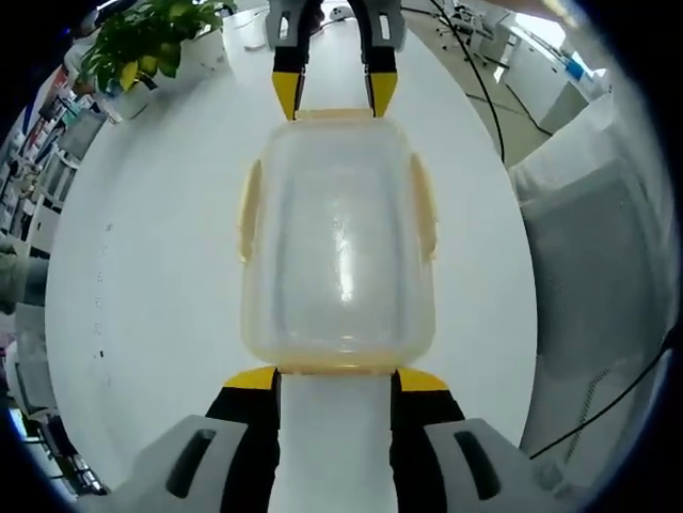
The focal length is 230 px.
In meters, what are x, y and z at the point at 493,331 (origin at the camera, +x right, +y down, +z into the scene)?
(0.148, 0.065, 0.173)

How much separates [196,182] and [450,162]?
30.8cm

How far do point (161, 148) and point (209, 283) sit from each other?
29.3cm

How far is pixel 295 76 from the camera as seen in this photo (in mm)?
124

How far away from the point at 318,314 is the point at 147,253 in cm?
23.9

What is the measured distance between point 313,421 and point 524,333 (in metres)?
0.227

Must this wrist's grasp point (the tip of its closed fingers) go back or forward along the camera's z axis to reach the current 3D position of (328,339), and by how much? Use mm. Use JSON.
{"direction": "forward", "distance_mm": 41}

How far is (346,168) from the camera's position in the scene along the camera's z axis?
21.1 centimetres

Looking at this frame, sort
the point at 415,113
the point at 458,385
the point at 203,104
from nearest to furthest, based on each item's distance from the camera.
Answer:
1. the point at 458,385
2. the point at 415,113
3. the point at 203,104

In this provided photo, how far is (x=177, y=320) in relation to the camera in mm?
192

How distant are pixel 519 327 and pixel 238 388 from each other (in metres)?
0.246

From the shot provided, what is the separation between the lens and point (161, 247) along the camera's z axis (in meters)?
0.214

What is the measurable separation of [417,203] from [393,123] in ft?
0.390

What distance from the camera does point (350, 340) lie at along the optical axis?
6.54 inches

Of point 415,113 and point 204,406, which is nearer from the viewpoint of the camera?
point 204,406

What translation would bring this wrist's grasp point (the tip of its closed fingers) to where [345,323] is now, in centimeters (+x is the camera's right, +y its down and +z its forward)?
(0.7, -0.4, 5.0)

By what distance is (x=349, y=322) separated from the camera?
17.5 centimetres

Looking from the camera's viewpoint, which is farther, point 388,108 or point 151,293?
point 388,108

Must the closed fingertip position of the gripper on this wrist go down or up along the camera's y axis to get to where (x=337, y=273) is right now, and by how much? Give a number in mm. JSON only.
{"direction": "up", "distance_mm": 43}

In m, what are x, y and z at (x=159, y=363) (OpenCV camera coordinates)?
(-0.209, 0.116, 0.181)

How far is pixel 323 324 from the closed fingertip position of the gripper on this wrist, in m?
0.050

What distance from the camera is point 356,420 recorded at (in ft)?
0.533

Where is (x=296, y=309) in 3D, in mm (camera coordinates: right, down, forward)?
(-35, 37, 178)

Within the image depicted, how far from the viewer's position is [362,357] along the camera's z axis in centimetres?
17.0

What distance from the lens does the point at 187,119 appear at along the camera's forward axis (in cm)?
27.5

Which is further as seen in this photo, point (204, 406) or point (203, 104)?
point (203, 104)

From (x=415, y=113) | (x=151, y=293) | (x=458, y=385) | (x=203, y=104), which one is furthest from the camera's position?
(x=203, y=104)
